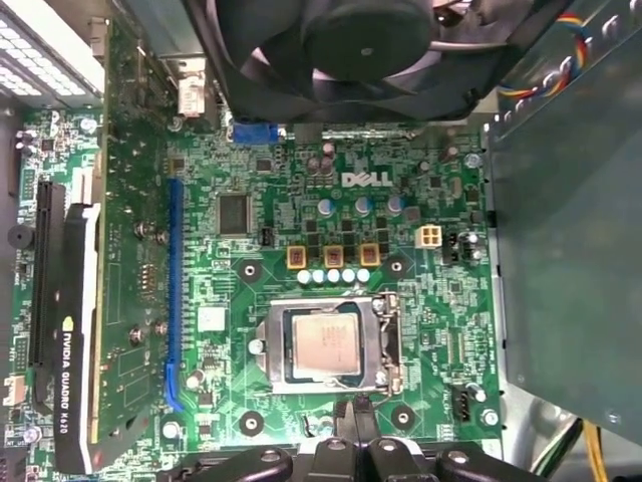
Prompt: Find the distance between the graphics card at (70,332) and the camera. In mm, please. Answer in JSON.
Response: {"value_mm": 127}

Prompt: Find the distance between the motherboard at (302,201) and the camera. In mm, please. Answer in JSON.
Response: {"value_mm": 206}

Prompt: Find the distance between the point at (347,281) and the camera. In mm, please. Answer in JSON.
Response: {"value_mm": 195}

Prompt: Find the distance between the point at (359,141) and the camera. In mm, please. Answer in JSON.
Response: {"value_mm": 209}

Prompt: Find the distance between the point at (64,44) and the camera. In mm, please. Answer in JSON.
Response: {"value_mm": 157}

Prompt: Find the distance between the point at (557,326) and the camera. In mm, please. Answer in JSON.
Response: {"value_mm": 165}

